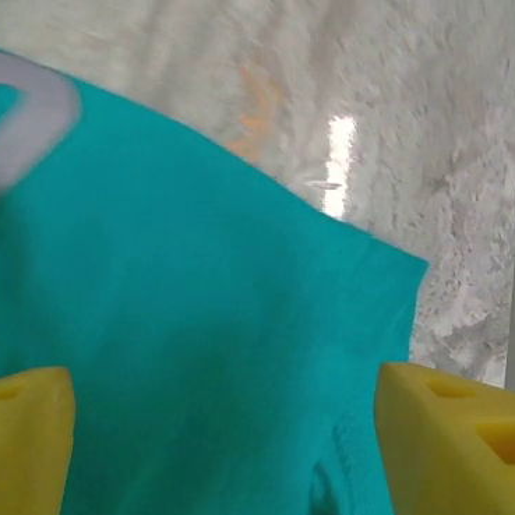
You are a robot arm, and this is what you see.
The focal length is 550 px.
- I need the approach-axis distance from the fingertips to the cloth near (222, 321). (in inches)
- Approximately 1.5 in
